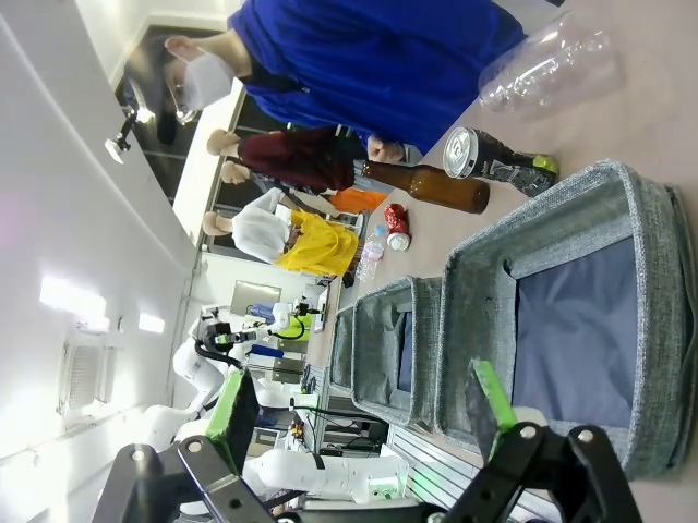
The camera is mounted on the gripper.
the spot at x=532, y=281–the spot at x=568, y=179 distance (metres): 0.178
the spot at x=469, y=301 observed depth (metres): 0.470
the spot at x=369, y=465 distance to camera (metres): 1.000
the spot at x=568, y=179 compared to the spot at x=207, y=265, nearer: spot at x=568, y=179
distance from camera to the spot at x=532, y=281 (metres): 0.418
